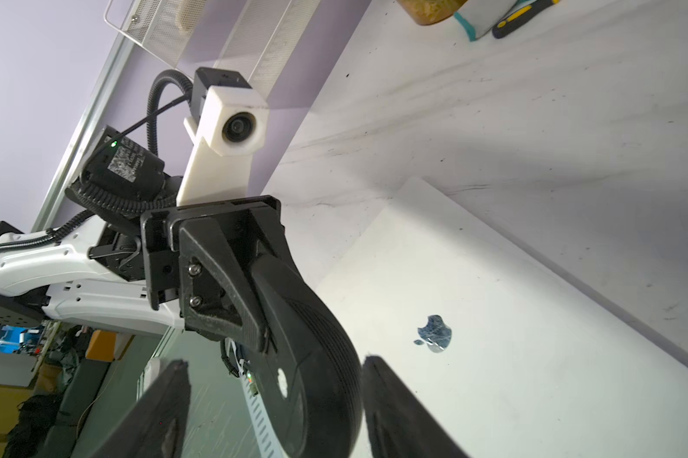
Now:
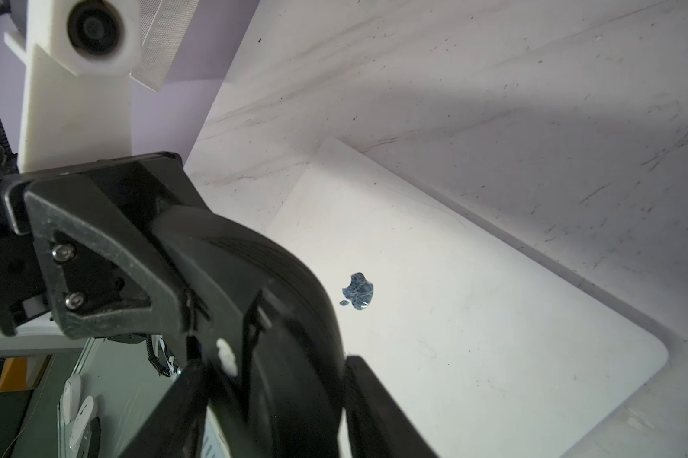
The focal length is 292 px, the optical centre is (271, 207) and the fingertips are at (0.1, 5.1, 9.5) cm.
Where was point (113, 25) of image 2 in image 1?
[250, 125]
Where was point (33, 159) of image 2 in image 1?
[186, 199]
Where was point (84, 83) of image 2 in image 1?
[225, 158]
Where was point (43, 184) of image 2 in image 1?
[191, 223]
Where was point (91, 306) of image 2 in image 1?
[203, 307]
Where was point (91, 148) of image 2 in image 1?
[221, 193]
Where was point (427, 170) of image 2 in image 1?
[521, 222]
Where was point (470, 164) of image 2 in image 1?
[572, 223]
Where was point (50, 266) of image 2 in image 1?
[186, 275]
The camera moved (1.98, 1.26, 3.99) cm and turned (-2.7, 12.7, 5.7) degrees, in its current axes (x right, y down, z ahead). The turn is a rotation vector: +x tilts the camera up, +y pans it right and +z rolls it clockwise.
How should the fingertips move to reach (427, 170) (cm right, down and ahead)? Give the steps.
In image 1: (521, 222)
Lens distortion: small, but non-square pixels can throw off triangulation
Depth by eye: about 28.3 cm
Right of the camera: about 15.2 cm
Down from the camera: about -3.4 cm
Offset = (right, down, depth) - fingertips = (15.2, -3.4, 28.3) - (0.1, 5.1, 9.5) = (15.1, -8.5, 18.8) cm
Is that point where the fingertips would close? no
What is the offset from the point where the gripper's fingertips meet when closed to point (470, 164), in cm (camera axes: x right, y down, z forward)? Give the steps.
In image 1: (572, 223)
Lens distortion: small, but non-square pixels can throw off triangulation
Depth by eye: about 25.8 cm
Right of the camera: about 17.6 cm
Down from the camera: about -3.5 cm
Offset = (right, down, depth) - fingertips = (17.6, -3.5, 25.8) - (0.1, 5.1, 9.5) = (17.5, -8.6, 16.3) cm
Is that point where the fingertips would close? no
